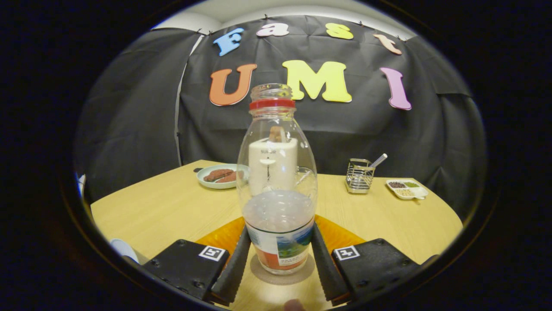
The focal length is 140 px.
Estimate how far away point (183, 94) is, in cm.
75.1
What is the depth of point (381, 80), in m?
0.46
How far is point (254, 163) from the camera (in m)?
0.09
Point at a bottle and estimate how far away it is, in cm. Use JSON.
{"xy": [277, 186], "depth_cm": 9.0}
